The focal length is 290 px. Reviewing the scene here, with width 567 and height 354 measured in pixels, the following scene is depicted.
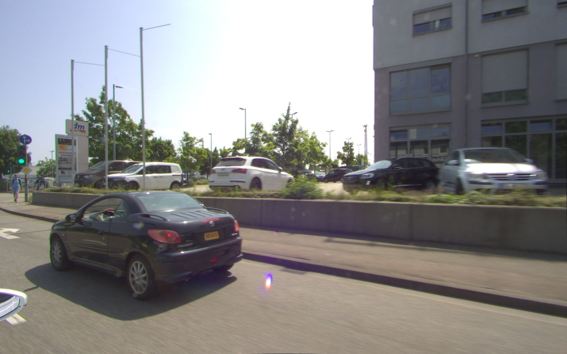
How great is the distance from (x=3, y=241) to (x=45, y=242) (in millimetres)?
1164

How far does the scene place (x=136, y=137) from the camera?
2930cm

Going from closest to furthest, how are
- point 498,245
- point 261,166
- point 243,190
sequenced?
point 498,245
point 243,190
point 261,166

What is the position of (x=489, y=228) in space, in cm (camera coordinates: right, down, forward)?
(416, 90, 586)

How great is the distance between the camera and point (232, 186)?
33.9 feet

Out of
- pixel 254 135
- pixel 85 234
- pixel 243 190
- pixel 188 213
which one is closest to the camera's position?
pixel 188 213

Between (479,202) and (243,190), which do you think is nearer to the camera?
(479,202)

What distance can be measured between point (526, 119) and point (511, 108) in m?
0.85

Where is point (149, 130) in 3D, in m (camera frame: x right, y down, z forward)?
(-12.93, -4.78, 27.93)

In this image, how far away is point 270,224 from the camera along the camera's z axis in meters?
8.58

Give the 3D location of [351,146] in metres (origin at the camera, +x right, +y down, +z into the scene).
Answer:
(11.89, -6.12, 50.66)

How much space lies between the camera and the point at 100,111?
1055 inches

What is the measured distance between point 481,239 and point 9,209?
64.0ft

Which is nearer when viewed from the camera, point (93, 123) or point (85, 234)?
point (85, 234)

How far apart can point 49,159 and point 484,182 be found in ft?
286

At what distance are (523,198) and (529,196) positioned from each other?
7.7 inches

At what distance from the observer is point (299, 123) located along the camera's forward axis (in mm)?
27770

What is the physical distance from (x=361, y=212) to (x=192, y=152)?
30676 mm

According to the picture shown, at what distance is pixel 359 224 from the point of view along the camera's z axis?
7.22m

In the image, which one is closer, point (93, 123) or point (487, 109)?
point (487, 109)

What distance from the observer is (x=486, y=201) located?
6.22 metres

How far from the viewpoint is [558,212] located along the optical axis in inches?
211

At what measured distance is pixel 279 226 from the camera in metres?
8.43
